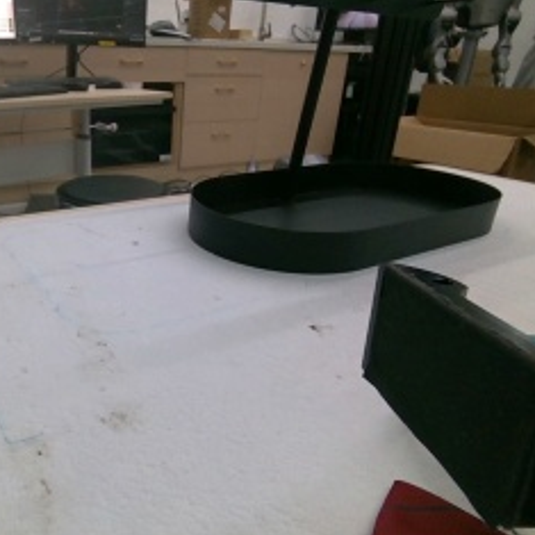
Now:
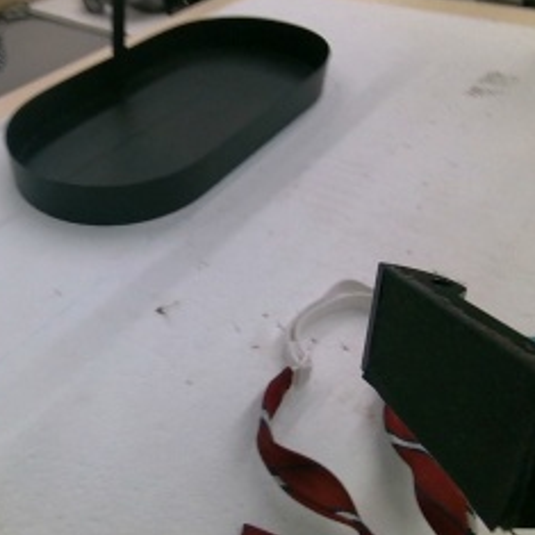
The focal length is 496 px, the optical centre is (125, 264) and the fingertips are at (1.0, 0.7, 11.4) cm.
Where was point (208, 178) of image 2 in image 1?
[367, 258]
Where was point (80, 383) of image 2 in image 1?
[230, 355]
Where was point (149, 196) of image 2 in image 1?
[312, 249]
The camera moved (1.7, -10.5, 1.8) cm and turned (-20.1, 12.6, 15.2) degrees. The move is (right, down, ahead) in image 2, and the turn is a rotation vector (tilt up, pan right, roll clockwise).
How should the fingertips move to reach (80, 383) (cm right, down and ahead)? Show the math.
In image 1: (230, 355)
Lens distortion: small
With the camera's turn undone = (230, 355) rotated by (20.1, -12.6, -15.2) degrees = (116, 165)
Shift in y = 165 - 383 = -218 px
Pixels from centre = 165 - 264 = -99 px
Depth = (focal length * move down - pixels from centre * move ahead) / shift = (496 * (-10.5) - (-99) * 1.8) / (-218) = (-5208 - (-178.2)) / (-218) = -5029.8 / (-218) = 23.1 cm
Right of the camera = (x - centre x) * depth / focal length = (80 - 125) * 23.1 / 496 = -2.1 cm
Down from the camera = (y - centre y) * depth / focal length = (383 - 264) * 23.1 / 496 = 5.5 cm
From the fingertips = (right, down, depth) - fingertips = (-2.1, 5.5, 23.1) - (1.0, 0.7, 11.4) = (-3.1, 4.8, 11.7) cm
Is that point where the fingertips would close? no
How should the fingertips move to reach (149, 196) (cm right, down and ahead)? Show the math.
In image 1: (312, 249)
Lens distortion: small
With the camera's turn undone = (312, 249) rotated by (20.1, -12.6, -15.2) degrees = (172, 35)
Shift in y = 35 - 196 = -161 px
Pixels from centre = 35 - 264 = -229 px
Depth = (focal length * move down - pixels from centre * move ahead) / shift = (496 * (-10.5) - (-229) * 1.8) / (-161) = (-5208 - (-412.2)) / (-161) = -4795.8 / (-161) = 29.8 cm
Right of the camera = (x - centre x) * depth / focal length = (149 - 125) * 29.8 / 496 = 1.4 cm
Down from the camera = (y - centre y) * depth / focal length = (196 - 264) * 29.8 / 496 = -4.1 cm
From the fingertips = (right, down, depth) - fingertips = (1.4, -4.1, 29.8) - (1.0, 0.7, 11.4) = (0.4, -4.8, 18.4) cm
Is that point where the fingertips would close? no
